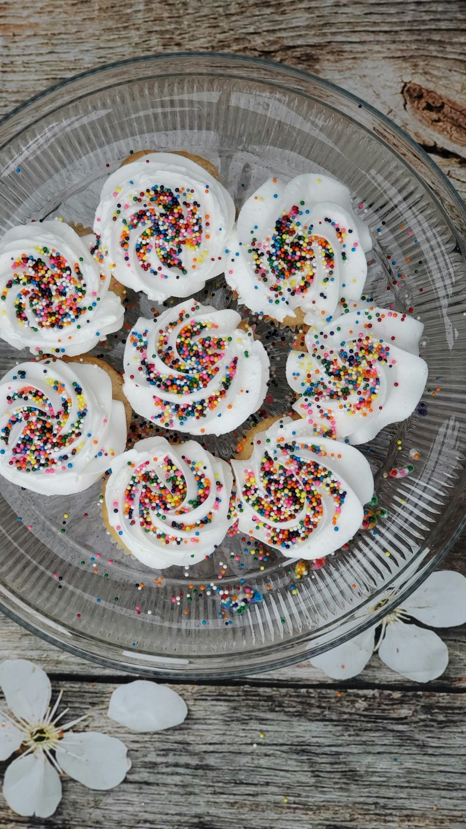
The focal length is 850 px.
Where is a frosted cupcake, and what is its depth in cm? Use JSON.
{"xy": [298, 250], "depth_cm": 37.8}
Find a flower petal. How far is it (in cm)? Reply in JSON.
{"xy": [147, 706], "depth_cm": 43.7}
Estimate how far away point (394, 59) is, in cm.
42.2
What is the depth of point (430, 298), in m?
0.394
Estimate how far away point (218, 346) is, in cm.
38.2
